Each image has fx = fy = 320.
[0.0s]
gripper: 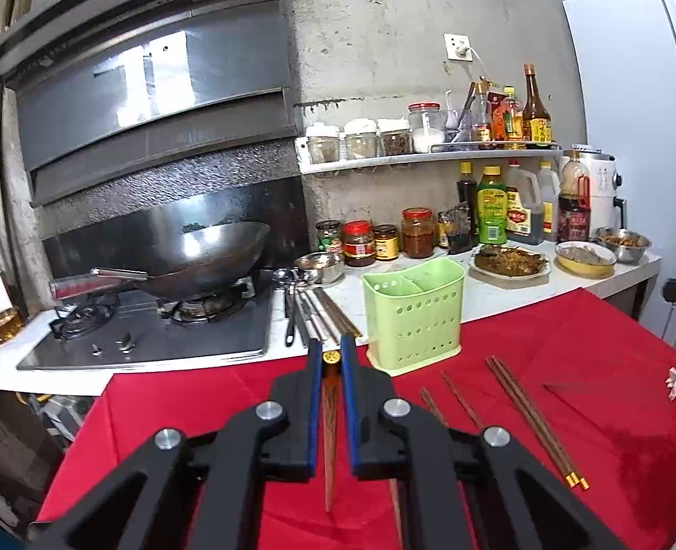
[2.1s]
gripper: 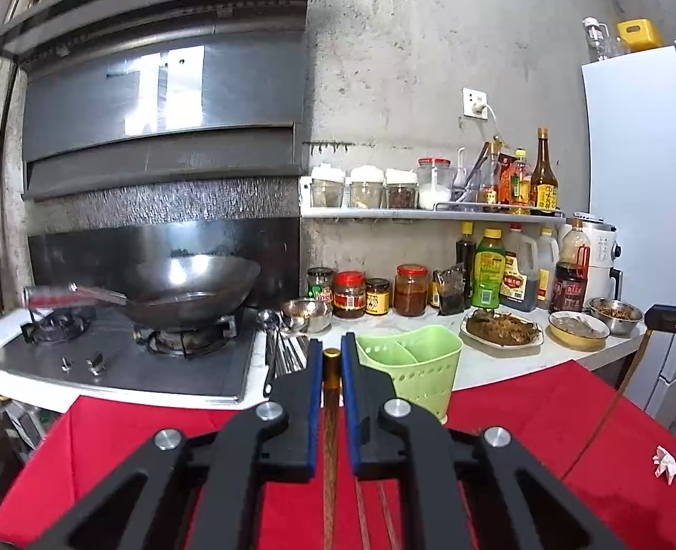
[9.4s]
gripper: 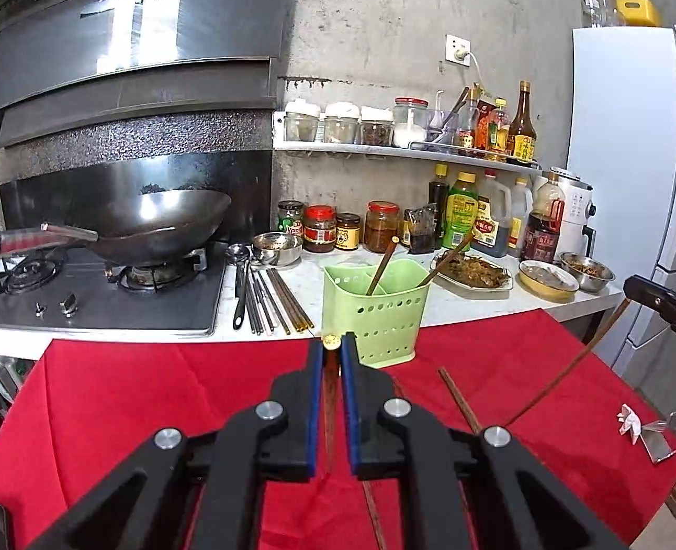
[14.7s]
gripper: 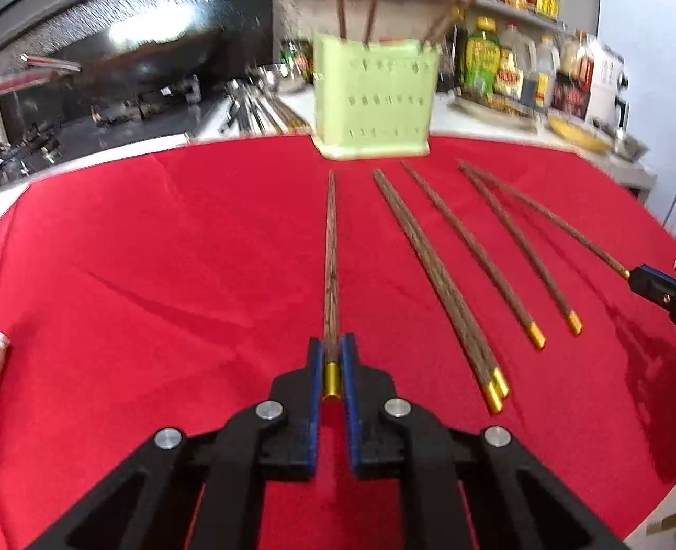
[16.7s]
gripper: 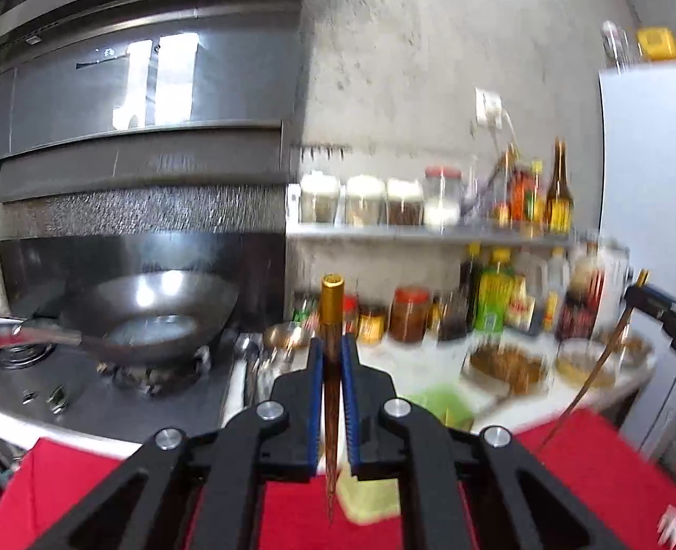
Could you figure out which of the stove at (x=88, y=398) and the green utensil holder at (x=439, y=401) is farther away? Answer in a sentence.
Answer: I think the stove.
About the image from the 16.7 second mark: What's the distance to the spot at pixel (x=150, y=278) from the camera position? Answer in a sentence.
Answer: That's 655mm.
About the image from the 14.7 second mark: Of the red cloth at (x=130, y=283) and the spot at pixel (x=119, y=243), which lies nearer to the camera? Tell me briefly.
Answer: the red cloth at (x=130, y=283)
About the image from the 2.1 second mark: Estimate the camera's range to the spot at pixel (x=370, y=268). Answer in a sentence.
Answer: It's 908mm away.
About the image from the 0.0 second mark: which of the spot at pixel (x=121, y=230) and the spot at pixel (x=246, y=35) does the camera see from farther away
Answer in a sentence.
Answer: The spot at pixel (x=121, y=230) is further.
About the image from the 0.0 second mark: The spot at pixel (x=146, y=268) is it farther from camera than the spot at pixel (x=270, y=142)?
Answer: No
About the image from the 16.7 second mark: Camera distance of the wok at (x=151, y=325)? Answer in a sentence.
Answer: That's 609mm.
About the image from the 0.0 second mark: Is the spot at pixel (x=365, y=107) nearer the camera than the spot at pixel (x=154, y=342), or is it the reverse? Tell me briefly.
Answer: The spot at pixel (x=154, y=342), it seems.
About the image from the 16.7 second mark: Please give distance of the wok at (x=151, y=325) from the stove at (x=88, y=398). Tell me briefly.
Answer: ~223mm
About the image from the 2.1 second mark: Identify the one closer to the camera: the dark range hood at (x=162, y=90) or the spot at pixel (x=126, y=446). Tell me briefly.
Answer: Closer: the spot at pixel (x=126, y=446)
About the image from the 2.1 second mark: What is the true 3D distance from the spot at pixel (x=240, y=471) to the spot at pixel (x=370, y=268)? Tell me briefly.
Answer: 865mm or so.
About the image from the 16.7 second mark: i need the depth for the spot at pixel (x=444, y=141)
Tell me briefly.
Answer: Depth: 737mm.
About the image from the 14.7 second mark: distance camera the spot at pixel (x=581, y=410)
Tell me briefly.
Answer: Depth: 135mm.
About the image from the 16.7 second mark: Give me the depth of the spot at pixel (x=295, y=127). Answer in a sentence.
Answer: The spot at pixel (x=295, y=127) sits about 672mm away.
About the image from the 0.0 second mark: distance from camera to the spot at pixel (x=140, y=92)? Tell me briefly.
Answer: Looks like 639mm.
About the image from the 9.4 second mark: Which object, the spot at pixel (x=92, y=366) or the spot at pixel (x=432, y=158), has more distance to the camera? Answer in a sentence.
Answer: It would be the spot at pixel (x=432, y=158).
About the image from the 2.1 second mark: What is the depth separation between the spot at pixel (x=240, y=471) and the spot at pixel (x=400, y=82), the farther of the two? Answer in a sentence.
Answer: The spot at pixel (x=400, y=82) is 728mm farther back.
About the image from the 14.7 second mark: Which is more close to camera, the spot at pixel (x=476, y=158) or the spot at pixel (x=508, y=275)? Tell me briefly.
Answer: The spot at pixel (x=508, y=275), I think.
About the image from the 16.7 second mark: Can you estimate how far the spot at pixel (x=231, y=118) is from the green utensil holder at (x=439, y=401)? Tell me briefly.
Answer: 636mm
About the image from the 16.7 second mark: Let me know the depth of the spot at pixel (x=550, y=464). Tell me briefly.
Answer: Estimated at 358mm.
